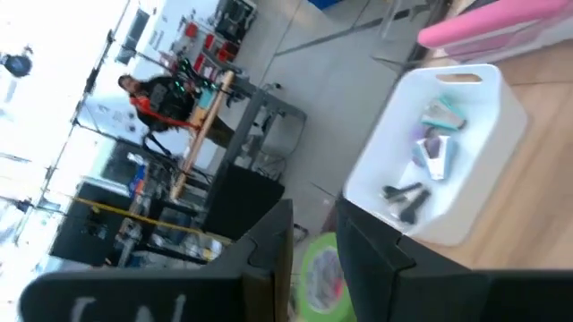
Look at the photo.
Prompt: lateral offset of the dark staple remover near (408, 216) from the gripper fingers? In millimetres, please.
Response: My estimate is 142 millimetres right.

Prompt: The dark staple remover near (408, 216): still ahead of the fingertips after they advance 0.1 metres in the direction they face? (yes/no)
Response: Yes

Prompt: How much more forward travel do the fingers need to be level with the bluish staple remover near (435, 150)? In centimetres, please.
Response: Roughly 26.5 centimetres.

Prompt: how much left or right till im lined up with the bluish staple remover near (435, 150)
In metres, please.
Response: Close to 0.181 metres right.

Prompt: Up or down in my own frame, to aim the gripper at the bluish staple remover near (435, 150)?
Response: Go down.

